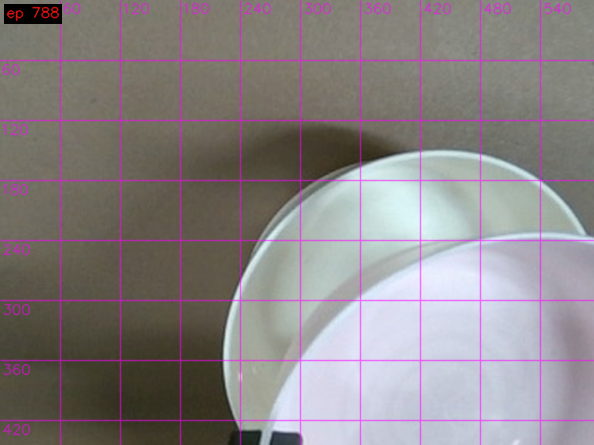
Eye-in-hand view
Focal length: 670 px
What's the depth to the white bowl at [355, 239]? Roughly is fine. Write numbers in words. Twenty-one centimetres
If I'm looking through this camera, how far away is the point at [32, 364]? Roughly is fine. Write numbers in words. Twenty-two centimetres
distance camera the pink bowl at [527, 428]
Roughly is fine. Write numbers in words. Nineteen centimetres
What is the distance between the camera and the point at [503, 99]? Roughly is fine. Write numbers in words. Twenty-three centimetres
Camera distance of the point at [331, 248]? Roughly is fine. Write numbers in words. Twenty-one centimetres
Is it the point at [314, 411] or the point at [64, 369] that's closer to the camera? The point at [314, 411]
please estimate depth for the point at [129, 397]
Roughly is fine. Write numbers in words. Twenty-three centimetres
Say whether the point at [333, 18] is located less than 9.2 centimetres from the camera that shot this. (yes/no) No
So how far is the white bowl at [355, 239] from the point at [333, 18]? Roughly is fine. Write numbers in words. Seven centimetres
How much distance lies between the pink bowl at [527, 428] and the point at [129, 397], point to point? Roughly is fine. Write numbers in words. Thirteen centimetres
